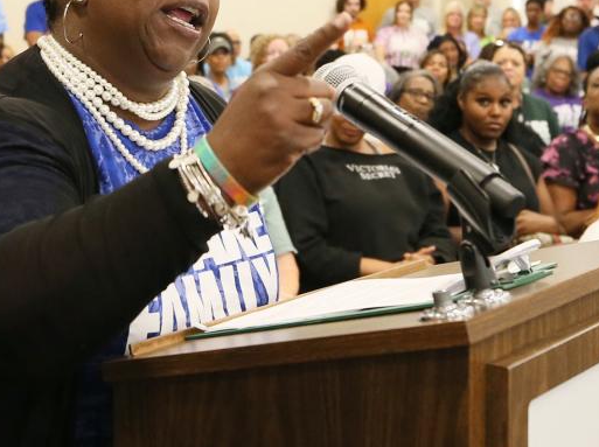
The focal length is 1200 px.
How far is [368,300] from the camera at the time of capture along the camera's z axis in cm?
115

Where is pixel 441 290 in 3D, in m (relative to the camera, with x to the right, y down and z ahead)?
(0.12, 0.06, 0.99)

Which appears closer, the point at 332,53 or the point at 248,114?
the point at 248,114

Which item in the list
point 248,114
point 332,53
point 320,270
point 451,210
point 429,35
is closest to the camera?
point 248,114

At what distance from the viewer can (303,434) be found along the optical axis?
1.02 m

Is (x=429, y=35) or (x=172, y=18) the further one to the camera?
(x=429, y=35)

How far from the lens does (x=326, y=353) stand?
0.99 metres

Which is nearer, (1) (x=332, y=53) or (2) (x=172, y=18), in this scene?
(2) (x=172, y=18)

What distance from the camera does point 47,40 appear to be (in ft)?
4.48

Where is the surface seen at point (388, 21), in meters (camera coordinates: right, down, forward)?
(0.91, -2.08, 12.28)

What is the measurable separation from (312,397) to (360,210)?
280 cm

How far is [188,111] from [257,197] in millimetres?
458

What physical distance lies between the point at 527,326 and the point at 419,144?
0.18m

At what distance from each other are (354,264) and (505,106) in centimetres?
114

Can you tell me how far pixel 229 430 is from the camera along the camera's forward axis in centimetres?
105

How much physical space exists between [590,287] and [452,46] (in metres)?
8.25

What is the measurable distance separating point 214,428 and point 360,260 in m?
2.65

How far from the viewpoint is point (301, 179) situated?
149 inches

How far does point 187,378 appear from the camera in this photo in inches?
42.2

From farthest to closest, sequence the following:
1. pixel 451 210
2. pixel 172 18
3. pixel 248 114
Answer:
pixel 451 210 → pixel 172 18 → pixel 248 114

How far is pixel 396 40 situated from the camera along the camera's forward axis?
11873mm

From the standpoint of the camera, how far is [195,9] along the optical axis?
4.36ft

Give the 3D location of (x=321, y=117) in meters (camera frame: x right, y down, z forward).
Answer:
(0.02, -0.09, 1.01)
